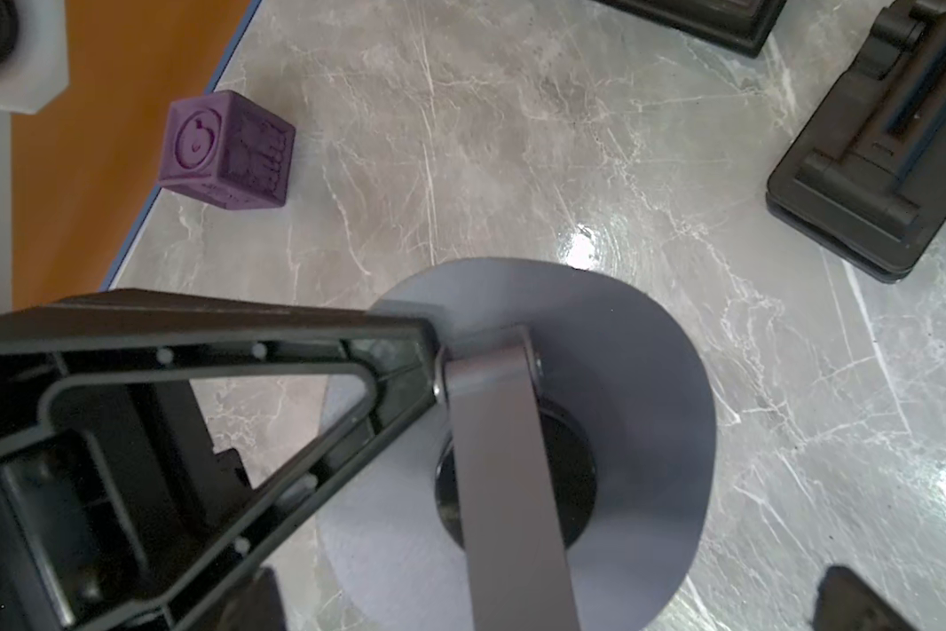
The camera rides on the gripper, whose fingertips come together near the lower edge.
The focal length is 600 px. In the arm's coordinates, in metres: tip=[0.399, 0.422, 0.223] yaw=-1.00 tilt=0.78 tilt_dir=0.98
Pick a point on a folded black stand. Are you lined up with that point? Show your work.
Folded black stand: at (909, 130)
Spot straight below the gripper: (553, 599)
Offset right in the picture ≈ 0.092 m
Offset up in the picture ≈ 0.136 m
Picture right, in the arm's axes = (cos(yaw), sin(yaw)) = (cos(-1.00), sin(-1.00)) = (0.540, -0.841)
Picture up, in the arm's axes = (-sin(yaw), cos(yaw)) = (0.841, 0.540)
Move = offset right * picture right + offset up * picture up = 0.092 * (0.540, -0.841) + 0.136 * (0.841, 0.540) = (0.164, -0.004) m
Target = tip + move = (0.399, 0.422) + (0.164, -0.004) = (0.563, 0.418) m
Distance to move = sqrt(0.164^2 + (-0.004)^2) = 0.164 m
Lined up (within 0.02 m)? 0.164 >= 0.02, so no
